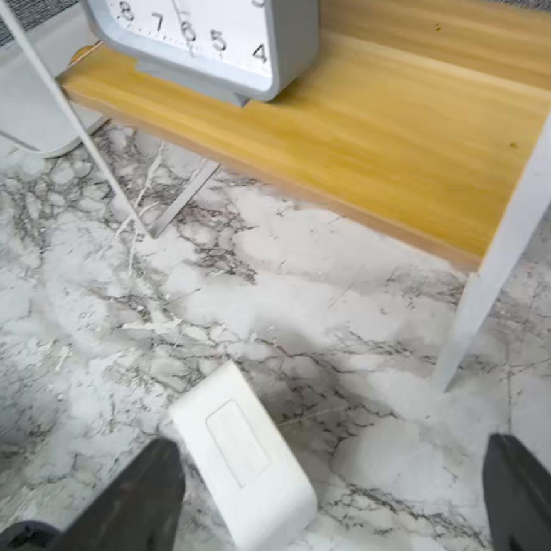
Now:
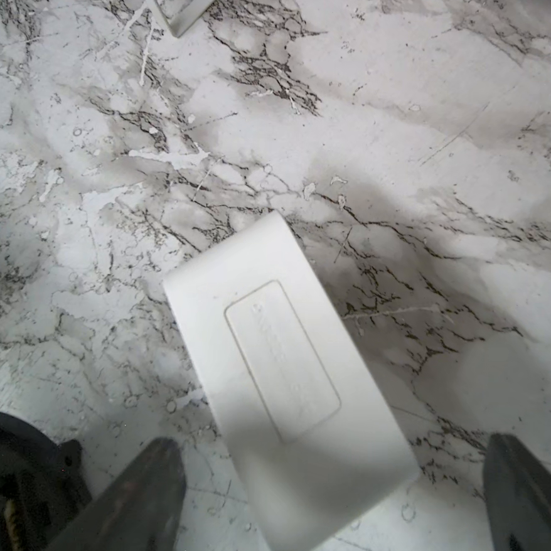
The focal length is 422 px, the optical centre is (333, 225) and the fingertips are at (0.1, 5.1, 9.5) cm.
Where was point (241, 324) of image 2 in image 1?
[215, 426]
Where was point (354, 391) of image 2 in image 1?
[278, 454]
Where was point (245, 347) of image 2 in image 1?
[218, 440]
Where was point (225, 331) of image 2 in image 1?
[206, 432]
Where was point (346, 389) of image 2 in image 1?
[273, 454]
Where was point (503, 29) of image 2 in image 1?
[369, 216]
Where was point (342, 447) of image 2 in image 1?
[274, 484]
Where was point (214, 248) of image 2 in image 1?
[193, 387]
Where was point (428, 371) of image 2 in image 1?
[339, 452]
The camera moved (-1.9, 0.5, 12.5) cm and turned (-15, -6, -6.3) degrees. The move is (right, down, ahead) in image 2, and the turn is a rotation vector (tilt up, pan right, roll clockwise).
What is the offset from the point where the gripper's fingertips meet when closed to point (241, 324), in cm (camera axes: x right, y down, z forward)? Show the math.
In image 1: (215, 426)
Lens distortion: small, but non-square pixels can throw off triangulation
Depth by eye ≈ 11.7 cm
Right of the camera ≈ -2.5 cm
Down from the camera ≈ 2.6 cm
Offset = (right, down, depth) − fingertips = (-2.5, 2.6, 11.7) − (0.1, 5.1, 9.5) = (-2.6, -2.5, 2.2) cm
Would the fingertips close on that exact spot? no
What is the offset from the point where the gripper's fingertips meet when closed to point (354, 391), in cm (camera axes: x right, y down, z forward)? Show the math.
In image 1: (278, 454)
Lens distortion: small, but non-square pixels can throw off triangulation
Depth by eye ≈ 10.9 cm
Right of the camera ≈ 0.6 cm
Down from the camera ≈ 4.0 cm
Offset = (right, down, depth) − fingertips = (0.6, 4.0, 10.9) − (0.1, 5.1, 9.5) = (0.5, -1.1, 1.4) cm
Would the fingertips close on that exact spot? no
